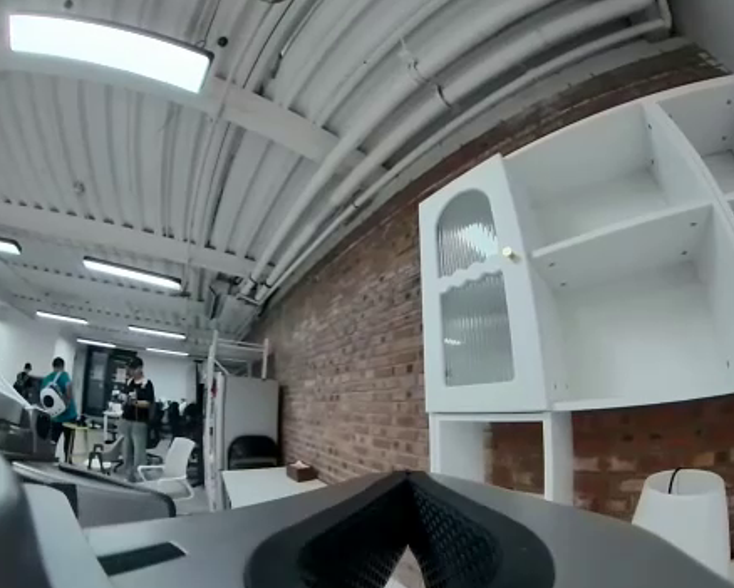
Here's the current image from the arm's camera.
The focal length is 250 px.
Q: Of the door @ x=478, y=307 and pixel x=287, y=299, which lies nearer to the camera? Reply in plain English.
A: For the door @ x=478, y=307 versus pixel x=287, y=299, closer to the camera is the door @ x=478, y=307.
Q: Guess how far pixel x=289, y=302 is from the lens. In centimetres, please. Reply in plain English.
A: The z-distance from the camera to pixel x=289, y=302 is 272.7 centimetres.
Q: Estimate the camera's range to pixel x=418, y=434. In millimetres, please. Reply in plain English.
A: From where the picture was taken, pixel x=418, y=434 is about 928 millimetres away.
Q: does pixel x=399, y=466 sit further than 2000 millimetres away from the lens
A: No
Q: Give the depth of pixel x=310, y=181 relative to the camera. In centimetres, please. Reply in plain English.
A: From the viewpoint of this photo, pixel x=310, y=181 is 154.4 centimetres away.
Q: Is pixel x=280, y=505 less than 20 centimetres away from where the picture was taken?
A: Yes
